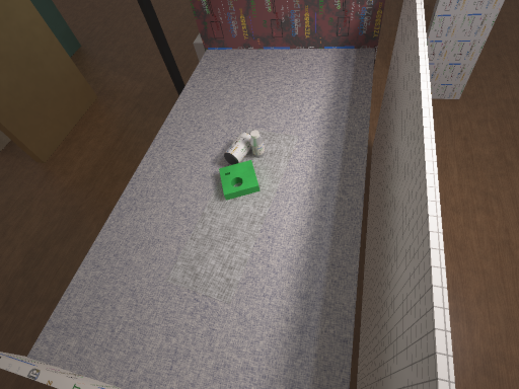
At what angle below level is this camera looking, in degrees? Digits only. 54
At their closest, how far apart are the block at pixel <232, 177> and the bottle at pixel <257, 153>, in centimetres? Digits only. 4
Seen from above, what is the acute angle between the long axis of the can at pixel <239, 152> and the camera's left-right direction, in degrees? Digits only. 59
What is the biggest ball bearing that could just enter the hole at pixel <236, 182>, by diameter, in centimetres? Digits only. 4
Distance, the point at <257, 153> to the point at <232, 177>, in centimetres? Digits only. 14
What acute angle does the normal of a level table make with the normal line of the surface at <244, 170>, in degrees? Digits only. 0
